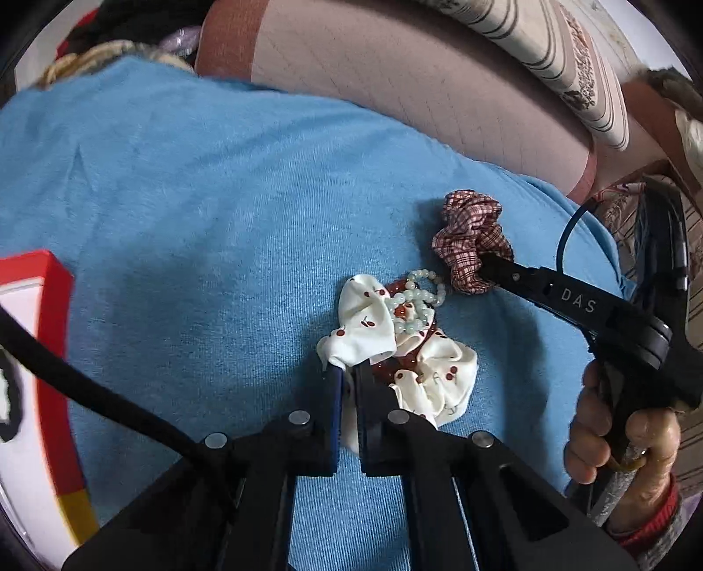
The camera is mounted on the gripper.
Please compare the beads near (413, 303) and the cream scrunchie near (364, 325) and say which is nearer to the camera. The cream scrunchie is closest.
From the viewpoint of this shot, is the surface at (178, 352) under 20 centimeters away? yes
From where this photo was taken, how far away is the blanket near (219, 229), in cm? Roughly 13.8 centimeters.
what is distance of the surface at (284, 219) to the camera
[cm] Close to 15.7 centimeters.
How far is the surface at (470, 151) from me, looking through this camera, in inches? I'd say 14.1 inches.
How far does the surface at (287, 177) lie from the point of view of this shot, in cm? About 17.3 centimeters.
